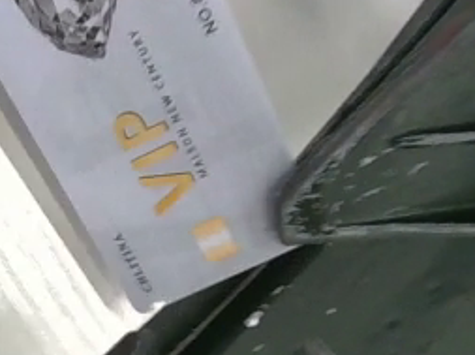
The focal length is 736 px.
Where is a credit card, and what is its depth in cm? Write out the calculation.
Location: (122, 92)
Endpoints: (53, 169), (254, 64)
Size in pixels = √((254 − 53)² + (169 − 64)²) = 227 px
Physical size ≈ 5.5 cm
Distance = focal length × physical size ÷ size in pixels = 736 × 5.5 ÷ 227 = 17.8 cm
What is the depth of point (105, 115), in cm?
17.5
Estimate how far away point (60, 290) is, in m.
0.19
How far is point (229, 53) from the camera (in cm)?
16.9
